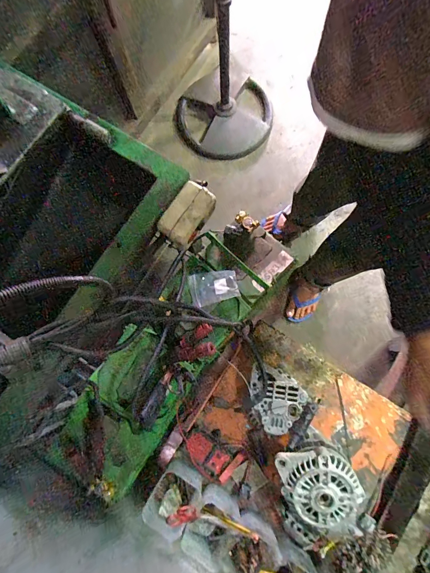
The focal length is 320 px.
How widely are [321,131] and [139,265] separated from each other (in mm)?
1180

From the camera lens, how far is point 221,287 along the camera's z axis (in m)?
0.652

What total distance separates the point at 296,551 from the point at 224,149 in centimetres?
137.5

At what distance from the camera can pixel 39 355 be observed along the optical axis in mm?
574

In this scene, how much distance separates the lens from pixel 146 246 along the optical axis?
612 mm

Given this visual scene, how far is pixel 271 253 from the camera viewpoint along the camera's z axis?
0.667 metres

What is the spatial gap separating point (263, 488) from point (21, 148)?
0.794 metres

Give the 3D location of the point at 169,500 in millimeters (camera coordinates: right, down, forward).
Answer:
(-94, 448, 663)

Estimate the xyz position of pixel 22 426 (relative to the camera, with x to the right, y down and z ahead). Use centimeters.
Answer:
(-32.8, 23.9, 54.0)

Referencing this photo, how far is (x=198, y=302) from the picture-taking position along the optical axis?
650 mm

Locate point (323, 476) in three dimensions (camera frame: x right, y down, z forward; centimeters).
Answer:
(19.7, 34.3, 57.2)

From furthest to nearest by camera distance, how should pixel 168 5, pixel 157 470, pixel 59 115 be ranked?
pixel 168 5
pixel 157 470
pixel 59 115

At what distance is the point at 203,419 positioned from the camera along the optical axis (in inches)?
27.95

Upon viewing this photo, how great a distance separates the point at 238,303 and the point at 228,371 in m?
0.204

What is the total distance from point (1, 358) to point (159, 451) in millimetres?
355

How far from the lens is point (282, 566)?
0.603 m

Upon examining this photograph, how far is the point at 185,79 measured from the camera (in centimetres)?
149.6

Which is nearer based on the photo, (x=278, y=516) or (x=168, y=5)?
(x=278, y=516)

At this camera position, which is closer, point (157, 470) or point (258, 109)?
point (157, 470)

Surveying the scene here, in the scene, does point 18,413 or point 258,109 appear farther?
point 258,109

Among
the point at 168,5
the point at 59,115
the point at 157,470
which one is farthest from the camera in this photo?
the point at 168,5

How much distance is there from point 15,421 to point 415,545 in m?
0.772

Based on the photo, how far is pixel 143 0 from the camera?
1.102 metres
